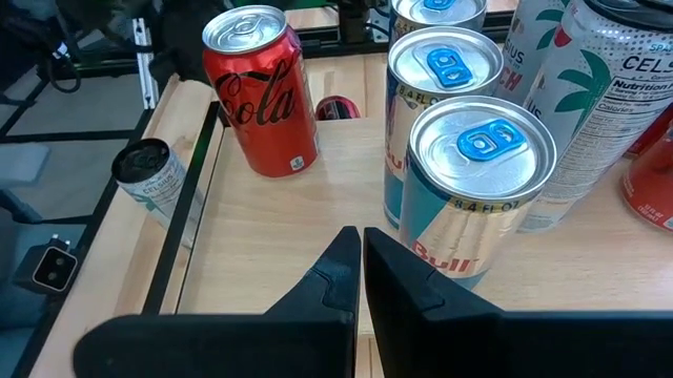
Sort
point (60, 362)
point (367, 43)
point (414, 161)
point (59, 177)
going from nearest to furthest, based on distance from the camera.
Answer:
point (414, 161) → point (60, 362) → point (367, 43) → point (59, 177)

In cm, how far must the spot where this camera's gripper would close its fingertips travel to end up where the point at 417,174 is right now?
3.6

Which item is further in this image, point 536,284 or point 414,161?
point 536,284

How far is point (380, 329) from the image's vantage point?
83 mm

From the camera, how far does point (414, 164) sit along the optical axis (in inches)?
5.01

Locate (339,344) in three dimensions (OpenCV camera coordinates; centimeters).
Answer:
(0.1, 1.6, 3.4)

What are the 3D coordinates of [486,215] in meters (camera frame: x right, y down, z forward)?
(0.054, 0.011, 0.121)

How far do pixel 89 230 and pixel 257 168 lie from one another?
0.333 m

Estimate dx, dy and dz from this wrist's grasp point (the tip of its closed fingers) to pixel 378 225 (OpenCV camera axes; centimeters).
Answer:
(2.3, 1.2, 15.4)

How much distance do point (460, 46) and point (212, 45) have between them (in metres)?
0.142

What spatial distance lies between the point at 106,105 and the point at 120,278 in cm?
204.3

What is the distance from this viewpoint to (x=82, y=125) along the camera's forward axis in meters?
1.938

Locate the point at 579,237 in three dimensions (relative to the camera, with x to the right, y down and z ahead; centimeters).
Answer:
(17.5, 3.7, 23.9)

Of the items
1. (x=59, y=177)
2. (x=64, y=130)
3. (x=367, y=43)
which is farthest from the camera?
(x=64, y=130)

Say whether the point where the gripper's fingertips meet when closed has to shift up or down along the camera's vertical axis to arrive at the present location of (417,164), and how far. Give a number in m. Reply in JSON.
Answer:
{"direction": "up", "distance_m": 0.027}

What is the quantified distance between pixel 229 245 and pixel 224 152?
0.099 meters

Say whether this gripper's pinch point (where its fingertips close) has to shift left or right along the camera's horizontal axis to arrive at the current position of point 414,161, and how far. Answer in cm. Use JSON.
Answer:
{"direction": "right", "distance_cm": 2.0}

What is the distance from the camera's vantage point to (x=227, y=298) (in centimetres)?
24.1

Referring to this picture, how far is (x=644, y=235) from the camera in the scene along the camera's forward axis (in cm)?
23.5

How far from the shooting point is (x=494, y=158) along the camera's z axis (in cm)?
12.4

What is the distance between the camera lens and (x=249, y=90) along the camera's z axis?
0.707 feet

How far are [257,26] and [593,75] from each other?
182 mm

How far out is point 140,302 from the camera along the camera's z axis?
39.8 centimetres

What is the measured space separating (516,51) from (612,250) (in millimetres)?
152

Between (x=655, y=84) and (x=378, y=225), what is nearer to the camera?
(x=655, y=84)

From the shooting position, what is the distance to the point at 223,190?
0.296 m

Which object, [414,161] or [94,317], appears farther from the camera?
[94,317]
